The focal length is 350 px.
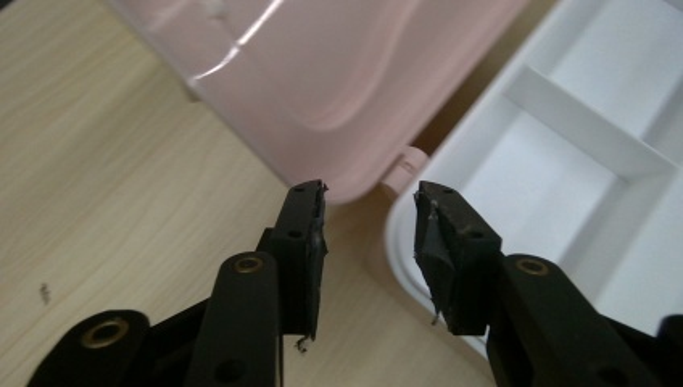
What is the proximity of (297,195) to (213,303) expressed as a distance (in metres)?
0.04

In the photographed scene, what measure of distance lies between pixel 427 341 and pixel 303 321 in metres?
0.19

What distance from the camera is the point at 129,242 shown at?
0.25m

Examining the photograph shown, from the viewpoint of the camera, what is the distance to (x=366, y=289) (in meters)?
0.25

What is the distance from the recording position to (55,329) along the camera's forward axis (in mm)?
239

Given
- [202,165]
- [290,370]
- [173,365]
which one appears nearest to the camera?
[173,365]

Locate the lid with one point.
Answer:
(339, 73)

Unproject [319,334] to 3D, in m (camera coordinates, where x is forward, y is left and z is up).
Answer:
(0.242, 0.015, -0.097)

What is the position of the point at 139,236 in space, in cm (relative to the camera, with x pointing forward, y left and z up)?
(25.6, 14.9, -3.1)

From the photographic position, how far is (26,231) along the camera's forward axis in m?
0.26

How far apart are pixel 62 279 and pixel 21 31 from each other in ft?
0.71

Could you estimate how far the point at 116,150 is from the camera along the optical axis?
27.1cm

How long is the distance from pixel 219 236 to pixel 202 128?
88mm

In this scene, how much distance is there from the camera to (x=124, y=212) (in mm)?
260

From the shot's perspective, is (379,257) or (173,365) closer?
(173,365)

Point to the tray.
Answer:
(566, 162)

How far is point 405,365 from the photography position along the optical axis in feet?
0.78

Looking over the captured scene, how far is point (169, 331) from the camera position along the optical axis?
0.209 feet

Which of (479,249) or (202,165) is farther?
(202,165)
